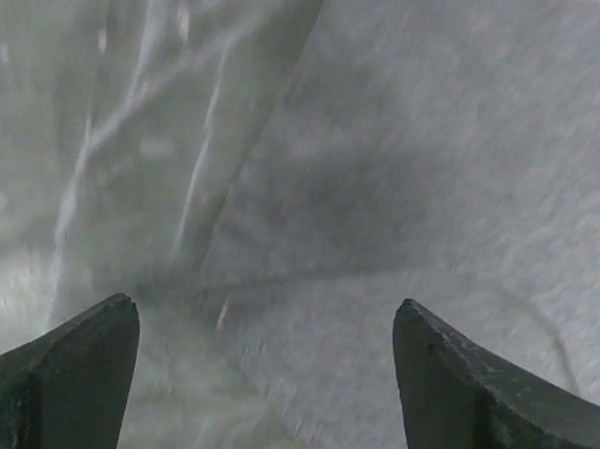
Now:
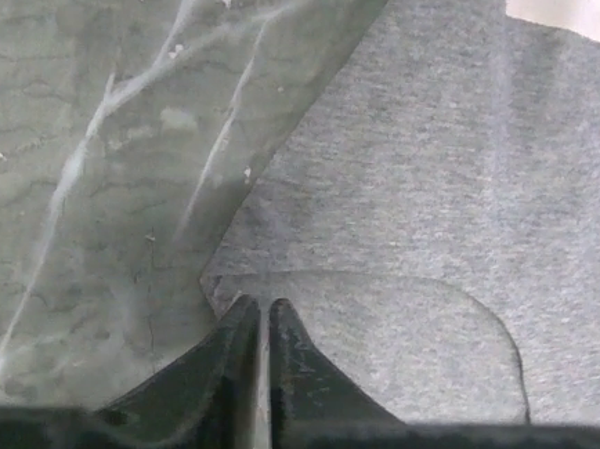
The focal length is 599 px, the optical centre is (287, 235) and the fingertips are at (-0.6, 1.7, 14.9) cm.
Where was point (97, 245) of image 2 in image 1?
[102, 267]
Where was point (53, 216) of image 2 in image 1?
[58, 247]
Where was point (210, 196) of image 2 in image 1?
[199, 214]
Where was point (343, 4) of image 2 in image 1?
[301, 13]
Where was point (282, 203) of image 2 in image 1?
[261, 213]
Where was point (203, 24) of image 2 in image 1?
[165, 59]
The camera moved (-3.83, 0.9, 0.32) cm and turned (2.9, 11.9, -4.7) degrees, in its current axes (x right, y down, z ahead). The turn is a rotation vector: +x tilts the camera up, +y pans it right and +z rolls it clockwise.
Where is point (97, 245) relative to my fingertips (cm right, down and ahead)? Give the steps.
Match in image 1: (102, 267)
Lens distortion: small
With the camera's turn undone = (102, 267) rotated by (-2.9, -11.9, 4.7) degrees = (-50, 280)
Disparity in x = -50 - 97 = -147 px
Pixels from centre = -50 - 287 = -337 px
Depth = (focal length * move right - pixels from centre * move ahead) / disparity = (599 * (-3.83) - (-337) * 0.32) / (-147) = (-2294.17 - (-107.84)) / (-147) = -2186.33 / (-147) = 14.9 cm
Right of the camera = (x - centre x) * depth / focal length = (97 - 287) * 14.9 / 599 = -4.7 cm
Down from the camera = (y - centre y) * depth / focal length = (245 - 235) * 14.9 / 599 = 0.2 cm
From the fingertips = (right, down, depth) - fingertips = (-4.7, 0.2, 14.9) - (-0.6, 1.7, 14.9) = (-4.1, -1.5, 0.0) cm
If I closed now, would that point be between the fingertips? maybe
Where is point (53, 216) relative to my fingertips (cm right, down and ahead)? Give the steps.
Match in image 1: (58, 247)
Lens distortion: small
With the camera's turn undone = (58, 247) rotated by (-2.9, -11.9, 4.7) degrees = (-101, 254)
Disparity in x = -101 - 53 = -154 px
Pixels from centre = -101 - 287 = -388 px
Depth = (focal length * move right - pixels from centre * move ahead) / disparity = (599 * (-3.83) - (-388) * 0.32) / (-154) = (-2294.17 - (-124.16)) / (-154) = -2170.01 / (-154) = 14.1 cm
Right of the camera = (x - centre x) * depth / focal length = (53 - 287) * 14.1 / 599 = -5.5 cm
Down from the camera = (y - centre y) * depth / focal length = (216 - 235) * 14.1 / 599 = -0.4 cm
From the fingertips = (right, down, depth) - fingertips = (-5.5, -0.4, 14.1) - (-0.6, 1.7, 14.9) = (-4.9, -2.1, -0.8) cm
If I closed now, would that point be between the fingertips? no
